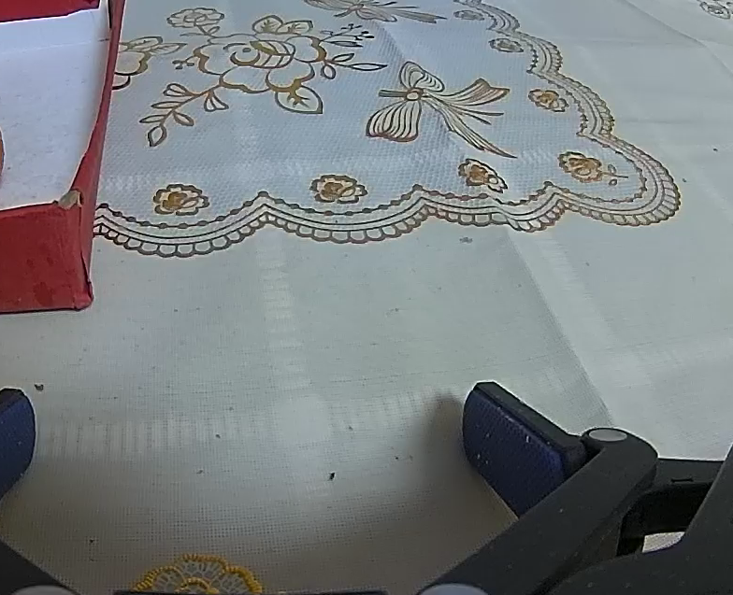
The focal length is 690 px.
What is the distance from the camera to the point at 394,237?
8.36 inches

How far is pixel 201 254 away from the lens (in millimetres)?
199

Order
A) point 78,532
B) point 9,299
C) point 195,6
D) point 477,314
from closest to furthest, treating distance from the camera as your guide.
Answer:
point 78,532 → point 9,299 → point 477,314 → point 195,6

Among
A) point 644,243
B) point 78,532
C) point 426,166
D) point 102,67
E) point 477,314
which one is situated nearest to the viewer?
point 78,532

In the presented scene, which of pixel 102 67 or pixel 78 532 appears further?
pixel 102 67

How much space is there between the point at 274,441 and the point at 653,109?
0.24 metres

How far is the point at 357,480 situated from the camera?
14.8cm

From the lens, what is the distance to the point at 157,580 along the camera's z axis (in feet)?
0.41

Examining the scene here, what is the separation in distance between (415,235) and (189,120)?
4.13 inches

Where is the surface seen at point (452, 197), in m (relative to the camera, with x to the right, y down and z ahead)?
(0.029, -0.033, 0.231)

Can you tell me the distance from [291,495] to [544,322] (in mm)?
86

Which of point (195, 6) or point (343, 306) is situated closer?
point (343, 306)

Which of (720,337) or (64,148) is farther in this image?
(64,148)

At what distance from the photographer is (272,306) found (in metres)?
0.19

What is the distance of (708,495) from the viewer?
0.254 ft

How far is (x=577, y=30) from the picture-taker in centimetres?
36.8

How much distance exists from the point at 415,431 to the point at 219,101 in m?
0.17

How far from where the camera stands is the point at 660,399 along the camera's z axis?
0.563 ft

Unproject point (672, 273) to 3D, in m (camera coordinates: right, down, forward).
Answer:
(0.100, -0.006, 0.212)

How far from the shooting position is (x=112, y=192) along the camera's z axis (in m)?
0.22

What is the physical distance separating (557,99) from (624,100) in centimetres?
3.8

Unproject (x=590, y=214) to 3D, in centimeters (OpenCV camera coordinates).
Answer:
(7.7, -2.7, 23.1)

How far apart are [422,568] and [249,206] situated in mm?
128
